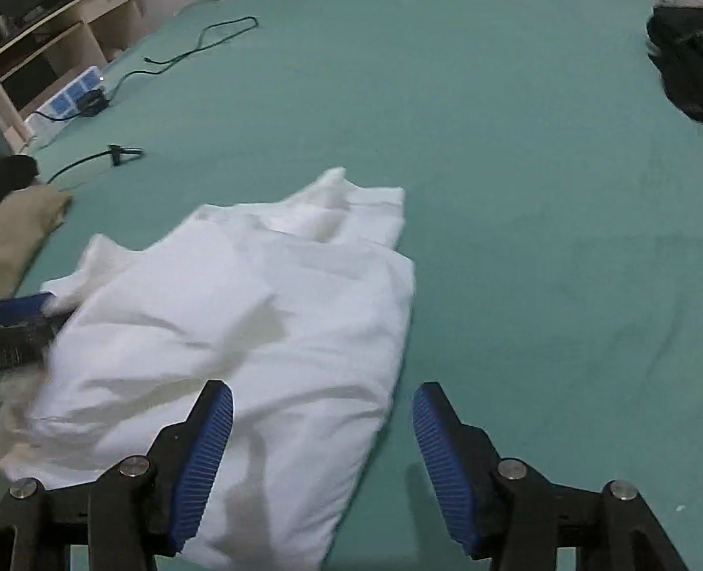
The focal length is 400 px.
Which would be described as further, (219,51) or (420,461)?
(219,51)

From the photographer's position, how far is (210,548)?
132 millimetres

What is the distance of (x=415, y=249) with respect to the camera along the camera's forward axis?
0.830ft

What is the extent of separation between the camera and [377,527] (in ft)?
0.52

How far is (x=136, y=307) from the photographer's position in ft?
0.55

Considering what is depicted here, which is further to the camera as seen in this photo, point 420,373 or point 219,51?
point 219,51

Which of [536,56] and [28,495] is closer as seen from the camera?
[28,495]

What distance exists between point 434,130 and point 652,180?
0.662 feet

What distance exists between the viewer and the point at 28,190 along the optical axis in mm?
339

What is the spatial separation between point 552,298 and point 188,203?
0.29 metres

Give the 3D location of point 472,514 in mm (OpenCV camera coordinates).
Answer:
(25, 45, 67)

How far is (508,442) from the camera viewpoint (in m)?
0.17

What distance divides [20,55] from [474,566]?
6.348 feet

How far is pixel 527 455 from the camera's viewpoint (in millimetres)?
167

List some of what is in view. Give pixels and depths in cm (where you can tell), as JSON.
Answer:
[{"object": "black cable", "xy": [119, 154]}, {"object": "white garment", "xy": [249, 354], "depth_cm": 16.7}, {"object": "bed", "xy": [552, 199], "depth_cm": 26.1}]

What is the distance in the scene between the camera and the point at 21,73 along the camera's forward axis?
1.14m

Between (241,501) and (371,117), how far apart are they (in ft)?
1.11

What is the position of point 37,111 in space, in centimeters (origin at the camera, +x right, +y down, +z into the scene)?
(-55.8, -32.1, 50.0)
